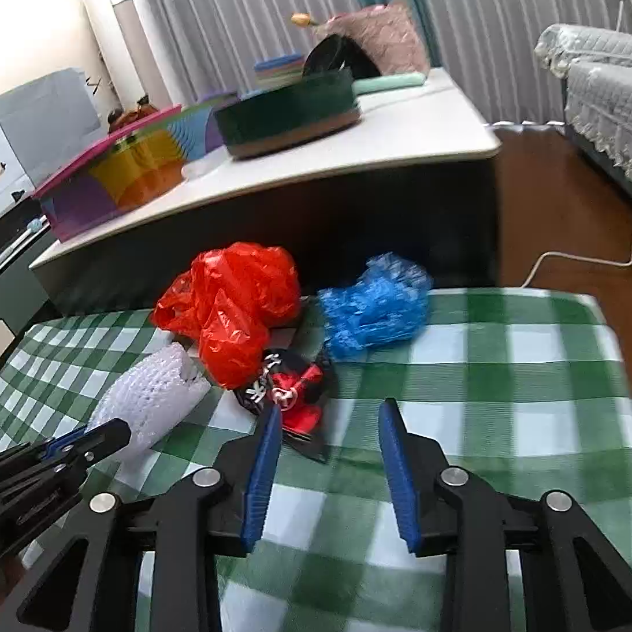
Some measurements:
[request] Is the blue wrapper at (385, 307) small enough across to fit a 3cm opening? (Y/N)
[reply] N
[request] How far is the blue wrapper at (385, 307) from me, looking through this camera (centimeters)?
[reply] 20.8cm
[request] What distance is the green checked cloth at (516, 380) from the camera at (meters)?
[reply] 0.171m
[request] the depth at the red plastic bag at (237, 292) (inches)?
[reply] 7.7in
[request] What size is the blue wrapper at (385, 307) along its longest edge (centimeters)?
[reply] 7.1cm
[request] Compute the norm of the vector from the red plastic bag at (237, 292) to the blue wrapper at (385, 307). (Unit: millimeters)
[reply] 86mm
